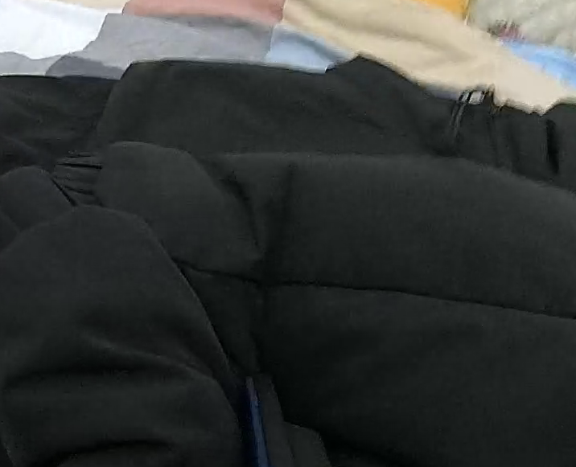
For the point at (399,463) versus the point at (67,24), closer to the camera is the point at (399,463).
Going straight from the point at (382,371) to the point at (207,321) covers 4.2 cm.
Between the point at (318,20) and the point at (503,194), the one more in the foreground is the point at (503,194).
The point at (242,23) lies at roughly 49.5 cm from the camera.
The point at (382,371) appears at a camera distance of 10.9 cm.
The distance from the point at (503,194) to the point at (399,463) is 7.6 cm.
The Euclidean distance from the point at (242,23) to the point at (318,20) measures 8.3 cm.
